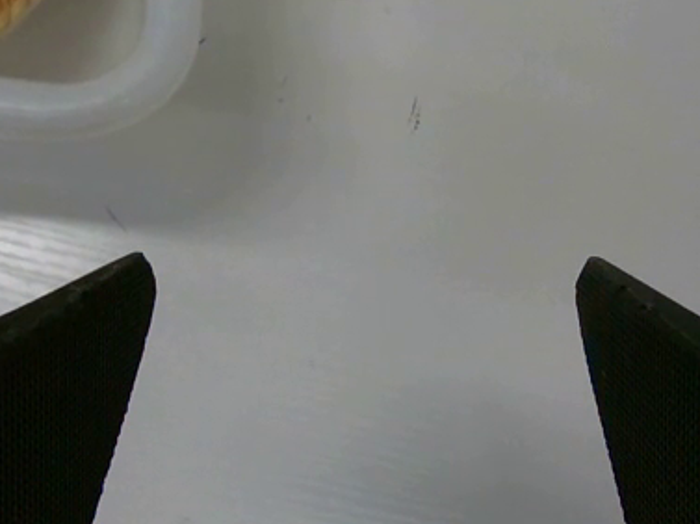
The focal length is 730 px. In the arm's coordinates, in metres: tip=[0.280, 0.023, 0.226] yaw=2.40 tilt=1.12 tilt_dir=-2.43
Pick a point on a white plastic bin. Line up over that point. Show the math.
White plastic bin: at (101, 54)
Going straight down, the gripper lands at: (282, 319)
Offset right in the picture ≈ -0.094 m
Offset up in the picture ≈ 0.126 m
Picture right, in the arm's axes = (cos(yaw), sin(yaw)) = (cos(2.40), sin(2.40)) = (-0.737, 0.675)
Picture up, in the arm's axes = (-sin(yaw), cos(yaw)) = (-0.675, -0.737)
Move = offset right × picture right + offset up × picture up = -0.094 × (-0.737, 0.675) + 0.126 × (-0.675, -0.737) = (-0.016, -0.156) m
New position = tip + move = (0.280, 0.023) + (-0.016, -0.156) = (0.264, -0.133) m
Distance to move = √((-0.016)² + (-0.156)²) = 0.157 m
Lined up before the move (within 0.02 m)? 0.157 ≥ 0.02, so no
